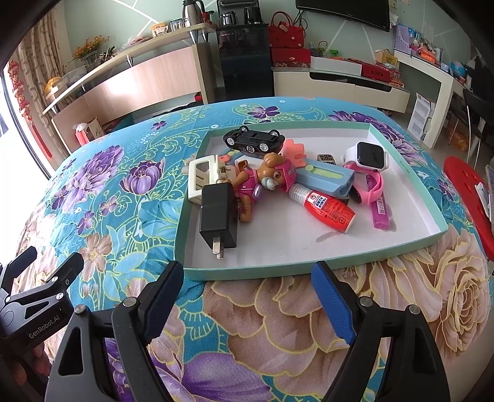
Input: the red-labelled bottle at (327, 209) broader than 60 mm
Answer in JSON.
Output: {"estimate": false}
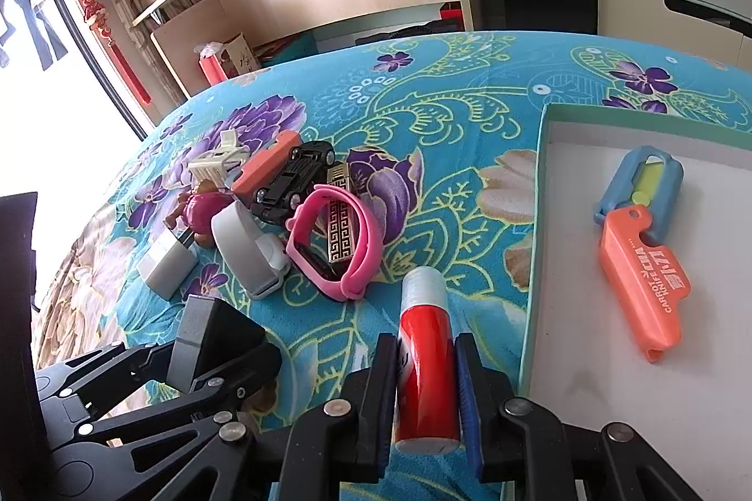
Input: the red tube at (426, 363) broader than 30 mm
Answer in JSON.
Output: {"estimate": false}
